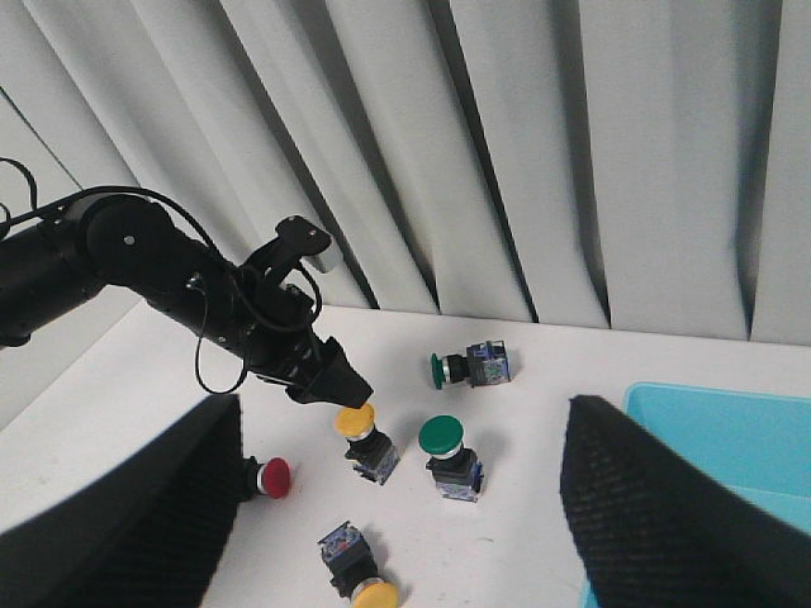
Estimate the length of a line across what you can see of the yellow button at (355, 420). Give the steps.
True span ≈ 3.7 cm
Opposite edges: (334, 424), (374, 417)
Span in pixels = √((374 − 334)² + (424 − 417)²) = 41 px
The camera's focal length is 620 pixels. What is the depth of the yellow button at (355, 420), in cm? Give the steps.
Depth = focal length × true span / span in pixels = 620 × 3.7 / 41 = 56.0 cm
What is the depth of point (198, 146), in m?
0.75
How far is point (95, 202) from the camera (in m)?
0.36
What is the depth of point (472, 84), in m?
0.50
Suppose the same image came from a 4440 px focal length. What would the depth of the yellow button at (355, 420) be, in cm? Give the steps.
Depth = focal length × true span / span in pixels = 4440 × 3.7 / 41 = 400.7 cm
